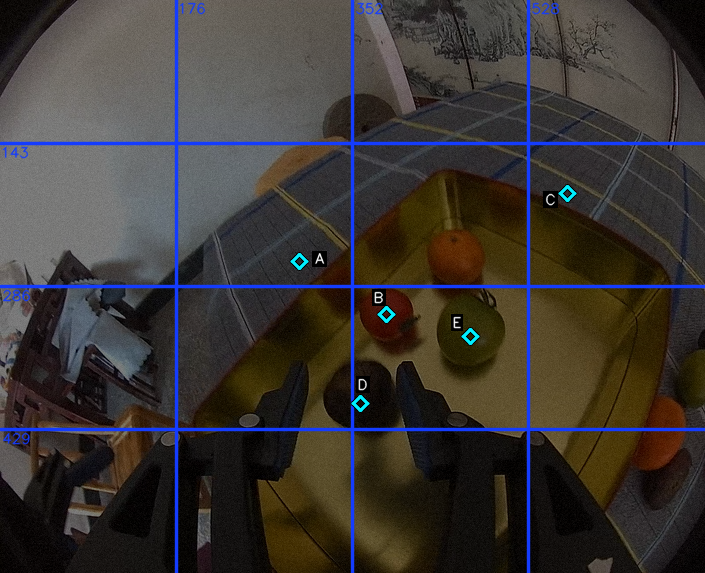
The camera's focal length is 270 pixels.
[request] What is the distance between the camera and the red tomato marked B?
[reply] About 149 millimetres
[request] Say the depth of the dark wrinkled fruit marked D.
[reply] About 122 millimetres
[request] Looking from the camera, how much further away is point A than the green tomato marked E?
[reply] About 118 millimetres
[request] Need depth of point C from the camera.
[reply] About 177 millimetres
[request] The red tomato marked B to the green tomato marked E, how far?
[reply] About 48 millimetres
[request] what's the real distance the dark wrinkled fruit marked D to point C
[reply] About 250 millimetres
